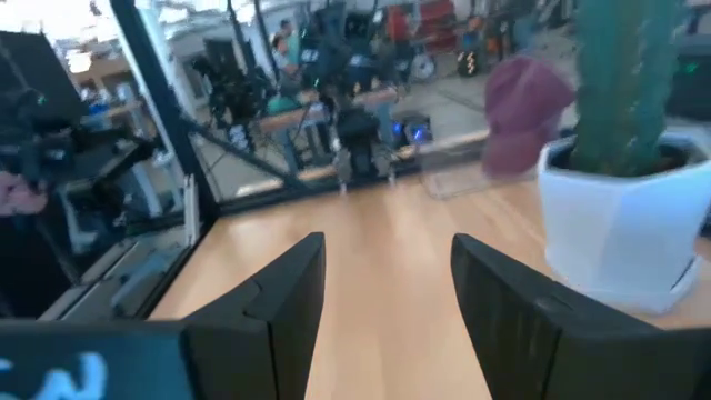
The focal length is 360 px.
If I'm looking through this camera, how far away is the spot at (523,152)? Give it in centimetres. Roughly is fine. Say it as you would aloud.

sixty-two centimetres

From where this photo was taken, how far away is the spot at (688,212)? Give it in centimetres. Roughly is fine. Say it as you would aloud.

twenty-nine centimetres

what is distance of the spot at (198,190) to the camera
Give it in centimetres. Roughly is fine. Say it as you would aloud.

seventy-nine centimetres

